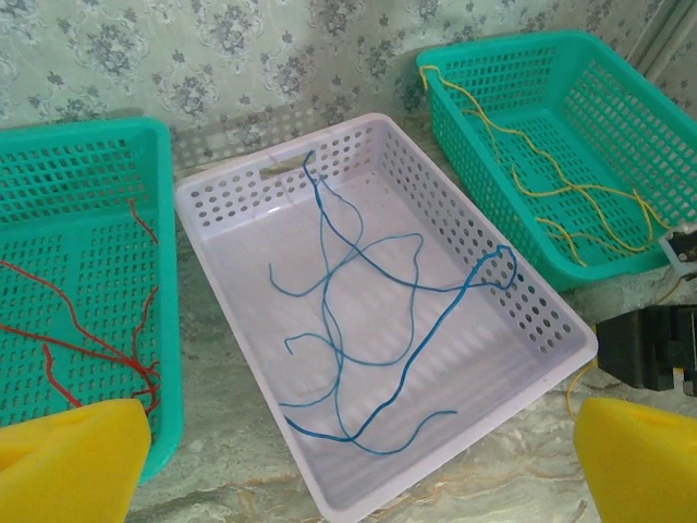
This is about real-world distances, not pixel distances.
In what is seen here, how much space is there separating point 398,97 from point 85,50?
36.8 centimetres

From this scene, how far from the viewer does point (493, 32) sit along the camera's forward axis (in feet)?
1.847

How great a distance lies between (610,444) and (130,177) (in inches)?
19.82

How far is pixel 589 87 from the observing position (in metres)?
0.572

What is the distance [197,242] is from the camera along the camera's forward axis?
39.6cm

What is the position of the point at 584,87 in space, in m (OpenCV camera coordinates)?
(0.315, -0.239, 0.579)

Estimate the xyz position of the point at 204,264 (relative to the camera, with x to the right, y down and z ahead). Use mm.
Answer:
(-133, 2, 380)

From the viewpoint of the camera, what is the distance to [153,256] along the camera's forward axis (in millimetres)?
466

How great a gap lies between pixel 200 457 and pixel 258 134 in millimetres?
379

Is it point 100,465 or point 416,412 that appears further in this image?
point 416,412

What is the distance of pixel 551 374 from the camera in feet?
1.105

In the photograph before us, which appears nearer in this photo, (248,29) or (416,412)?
(416,412)

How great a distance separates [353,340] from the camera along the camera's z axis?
1.382 ft

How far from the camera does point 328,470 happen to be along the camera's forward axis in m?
0.358

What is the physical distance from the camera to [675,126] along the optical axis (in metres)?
0.479

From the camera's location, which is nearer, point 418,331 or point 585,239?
point 418,331

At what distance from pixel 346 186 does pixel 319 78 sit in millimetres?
135
